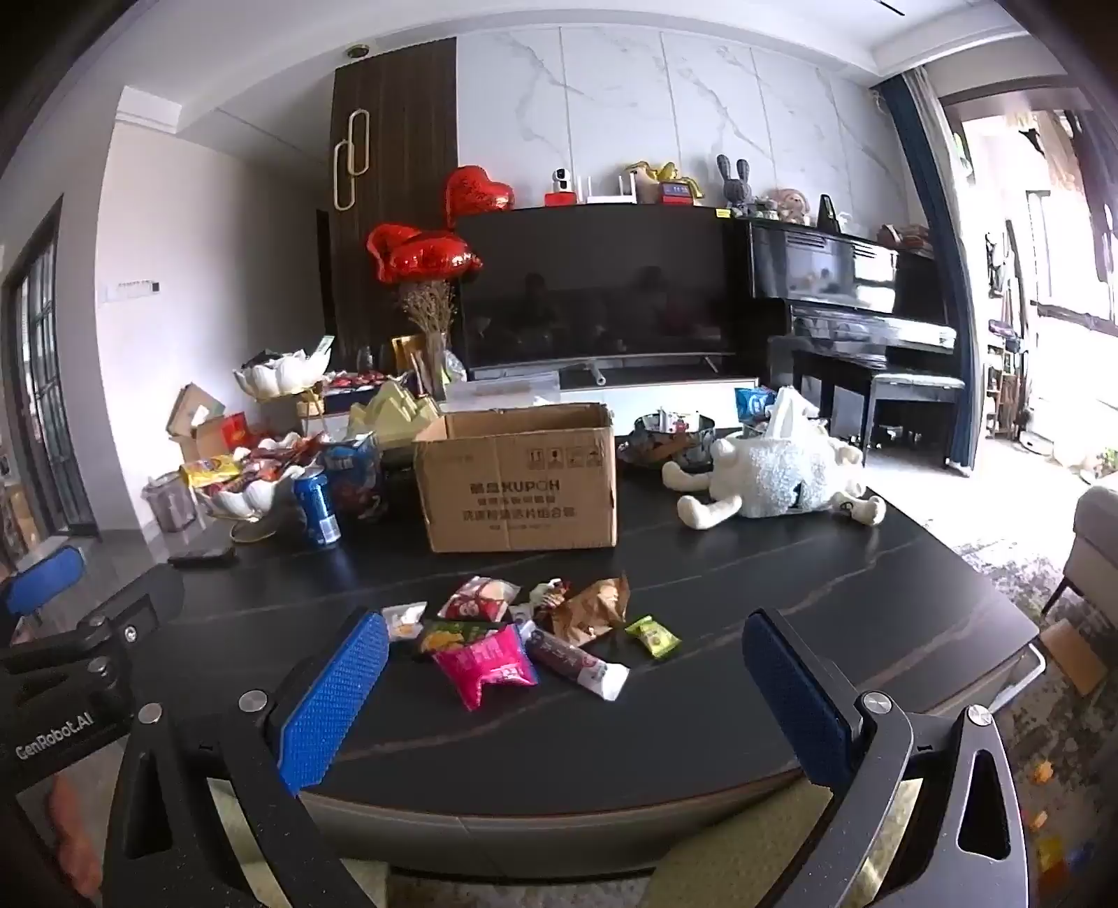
1. If a lid made to fit the dark television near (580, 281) were put over the cardboard box near (506, 480), would it be too small?
No.
2. Suppose the right arm holds the cardboard box near (506, 480) and the left arm holds the dark television, each across its width. Which arm has its fingers farther apart, left arm or right arm?
Left arm.
